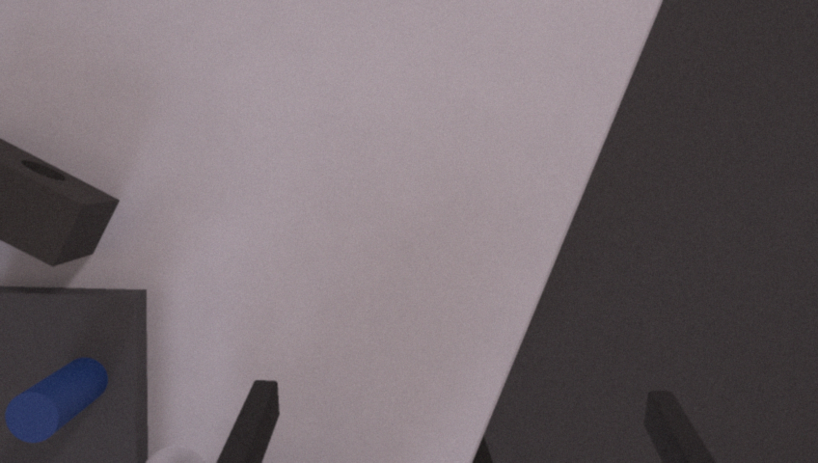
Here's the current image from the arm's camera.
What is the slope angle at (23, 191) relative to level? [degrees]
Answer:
0°
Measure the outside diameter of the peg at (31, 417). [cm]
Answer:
2 centimeters
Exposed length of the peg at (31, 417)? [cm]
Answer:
5 centimeters
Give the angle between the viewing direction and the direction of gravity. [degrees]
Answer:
6°
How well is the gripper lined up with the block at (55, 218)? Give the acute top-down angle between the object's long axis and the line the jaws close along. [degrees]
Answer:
27°
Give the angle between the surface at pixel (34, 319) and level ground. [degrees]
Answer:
0°
